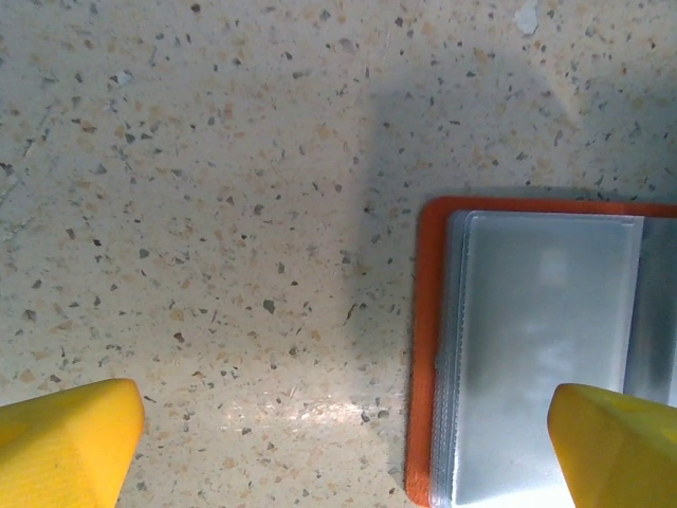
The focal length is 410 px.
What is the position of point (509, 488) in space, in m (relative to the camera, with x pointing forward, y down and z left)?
(0.130, 0.075, -0.055)

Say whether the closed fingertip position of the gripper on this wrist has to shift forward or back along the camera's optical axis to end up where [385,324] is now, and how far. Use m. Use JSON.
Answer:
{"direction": "forward", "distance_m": 0.036}

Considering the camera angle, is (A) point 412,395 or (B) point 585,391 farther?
(A) point 412,395

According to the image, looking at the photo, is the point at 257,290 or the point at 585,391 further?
the point at 257,290

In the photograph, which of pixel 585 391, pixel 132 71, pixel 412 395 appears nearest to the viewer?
pixel 585 391

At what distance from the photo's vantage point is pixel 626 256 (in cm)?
12.5

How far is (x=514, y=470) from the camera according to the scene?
0.13 m

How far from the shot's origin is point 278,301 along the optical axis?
0.12m

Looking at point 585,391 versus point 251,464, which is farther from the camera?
point 251,464

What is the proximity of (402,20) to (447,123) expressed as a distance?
0.03 m

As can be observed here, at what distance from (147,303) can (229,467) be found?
5.7cm

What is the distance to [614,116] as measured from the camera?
131 mm

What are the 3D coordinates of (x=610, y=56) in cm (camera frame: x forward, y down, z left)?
(12.9, -6.2, -8.6)

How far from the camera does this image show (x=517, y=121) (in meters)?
0.13

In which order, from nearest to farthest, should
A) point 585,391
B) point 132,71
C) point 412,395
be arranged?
point 585,391
point 132,71
point 412,395

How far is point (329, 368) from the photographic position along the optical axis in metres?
0.13

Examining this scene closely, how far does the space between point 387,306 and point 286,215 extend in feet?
0.14

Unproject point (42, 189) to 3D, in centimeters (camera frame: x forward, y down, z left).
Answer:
(11.2, -1.7, 8.2)

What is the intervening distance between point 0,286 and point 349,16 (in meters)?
0.12

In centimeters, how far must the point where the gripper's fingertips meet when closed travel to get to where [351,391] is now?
3.8

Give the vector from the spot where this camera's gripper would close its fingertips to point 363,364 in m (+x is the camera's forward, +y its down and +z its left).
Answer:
(0.036, 0.001, -0.007)

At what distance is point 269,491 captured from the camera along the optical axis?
0.427 feet

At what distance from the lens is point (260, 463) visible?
0.422ft

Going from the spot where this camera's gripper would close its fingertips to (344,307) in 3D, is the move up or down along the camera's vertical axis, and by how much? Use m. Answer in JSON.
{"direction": "up", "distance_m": 0.018}

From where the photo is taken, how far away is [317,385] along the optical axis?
12.8cm

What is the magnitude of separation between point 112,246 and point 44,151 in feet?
0.10

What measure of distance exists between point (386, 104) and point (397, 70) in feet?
0.03
